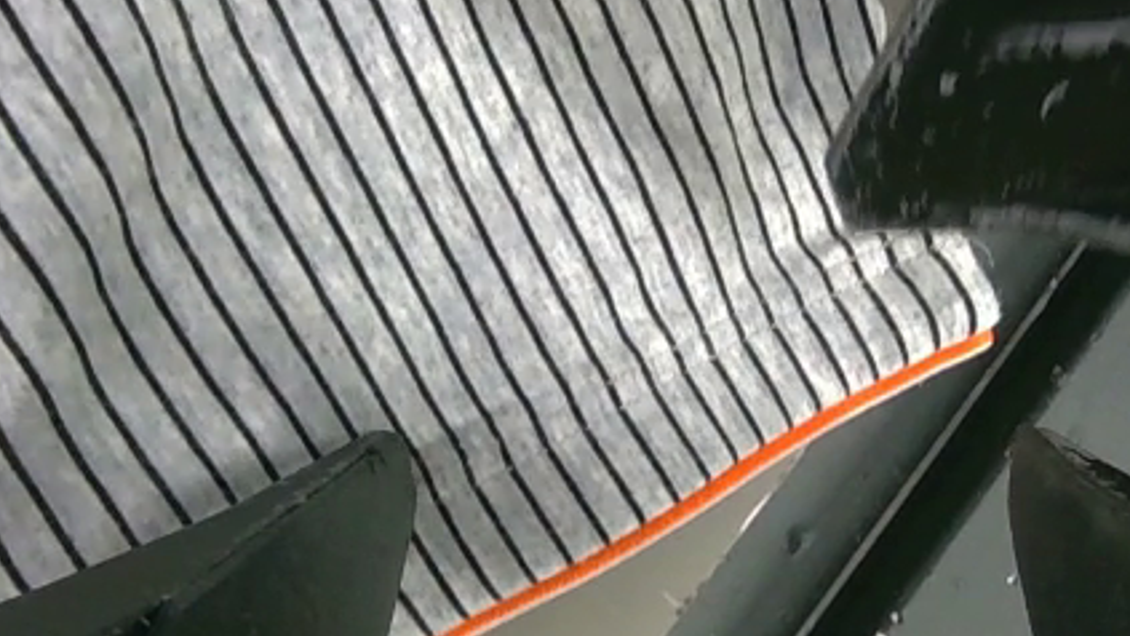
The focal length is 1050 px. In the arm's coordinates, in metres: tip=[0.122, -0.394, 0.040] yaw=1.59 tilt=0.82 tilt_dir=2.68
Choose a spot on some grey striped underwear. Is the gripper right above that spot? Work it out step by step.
Grey striped underwear: pixel (343, 60)
Going straight down, the gripper lands at: (638, 416)
Offset right in the image: about -0.043 m
Offset up in the image: about 0.057 m
Image right, in the arm's axes = (cos(yaw), sin(yaw)) = (cos(1.59), sin(1.59)) = (-0.019, 1.000)
Image up, in the arm's axes = (-sin(yaw), cos(yaw)) = (-1.000, -0.019)
Move = offset right * image right + offset up * image up = -0.043 * (-0.019, 1.000) + 0.057 * (-1.000, -0.019) = (-0.056, -0.044) m
New position = tip + move = (0.122, -0.394) + (-0.056, -0.044) = (0.066, -0.438) m
Distance to move = sqrt((-0.056)^2 + (-0.044)^2) = 0.071 m
Lined up (within 0.02 m)? 0.071 >= 0.02, so no
